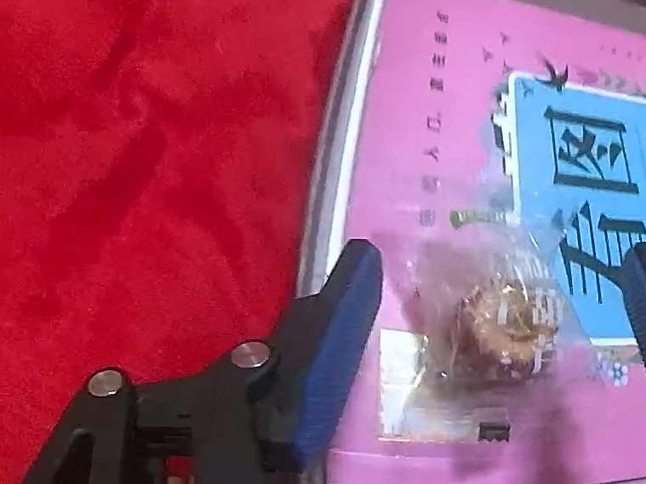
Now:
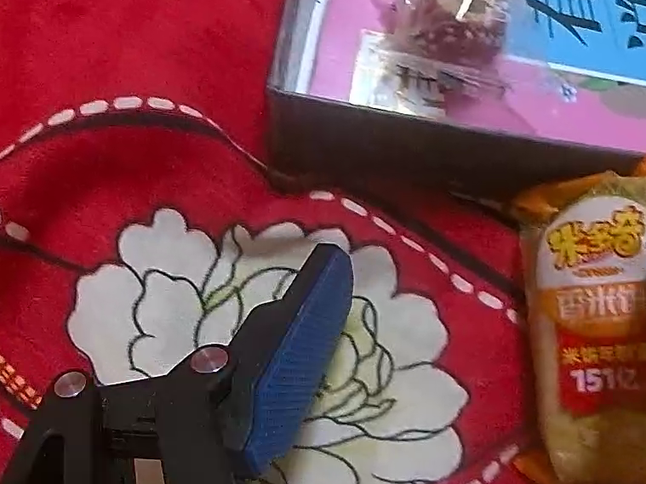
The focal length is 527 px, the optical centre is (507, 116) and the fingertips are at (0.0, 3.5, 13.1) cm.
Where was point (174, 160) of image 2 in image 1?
out of view
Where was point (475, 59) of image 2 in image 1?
[519, 388]
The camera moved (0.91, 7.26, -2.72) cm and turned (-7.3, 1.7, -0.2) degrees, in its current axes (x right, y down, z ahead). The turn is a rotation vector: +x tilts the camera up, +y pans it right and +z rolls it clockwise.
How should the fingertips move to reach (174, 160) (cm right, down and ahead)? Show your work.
In image 1: out of view, so can't triangulate
Depth by eye ≈ 11.1 cm
Right of the camera ≈ -8.3 cm
Down from the camera ≈ 1.1 cm
From the fingertips = (right, down, depth) − fingertips = (-8.3, 1.1, 11.1) − (0.0, 3.5, 13.1) = (-8.3, -2.4, -2.0) cm
Between the fingers? no
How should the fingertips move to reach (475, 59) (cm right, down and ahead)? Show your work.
In image 1: (519, 388)
Lens distortion: too large to triangulate
Depth by eye ≈ 16.2 cm
Right of the camera = (x − centre x) × depth ÷ focal length = (475 − 507) × 16.2 ÷ 527 = -1.0 cm
Down from the camera = (y − centre y) × depth ÷ focal length = (59 − 116) × 16.2 ÷ 527 = -1.8 cm
From the fingertips = (right, down, depth) − fingertips = (-1.0, -1.8, 16.2) − (0.0, 3.5, 13.1) = (-1.0, -5.3, 3.1) cm
Between the fingers? no
